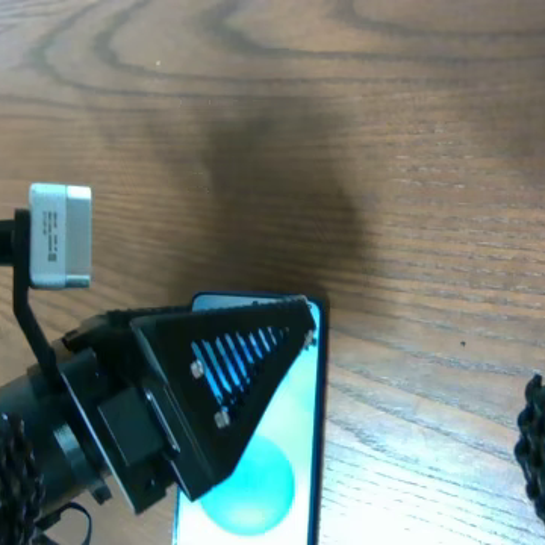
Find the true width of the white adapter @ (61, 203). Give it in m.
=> Approximately 0.022 meters.
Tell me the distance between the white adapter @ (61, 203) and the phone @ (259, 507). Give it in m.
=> It's about 0.193 meters.
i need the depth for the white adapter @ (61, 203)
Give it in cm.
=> I'd say 19.8 centimeters.
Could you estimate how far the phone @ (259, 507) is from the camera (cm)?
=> It's about 27.2 centimeters away.
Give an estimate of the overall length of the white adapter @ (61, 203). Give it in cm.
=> 4.2 centimeters or so.
